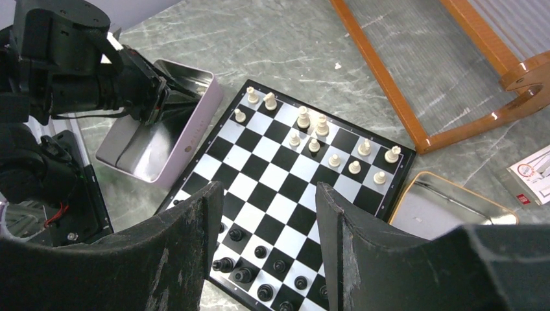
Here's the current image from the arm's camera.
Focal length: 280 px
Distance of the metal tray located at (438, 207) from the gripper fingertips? 12.2 inches
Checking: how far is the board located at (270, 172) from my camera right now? 15.7 inches
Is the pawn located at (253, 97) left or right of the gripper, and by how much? 1.5 inches to the left
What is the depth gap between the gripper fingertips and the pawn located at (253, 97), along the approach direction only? 10.7 inches
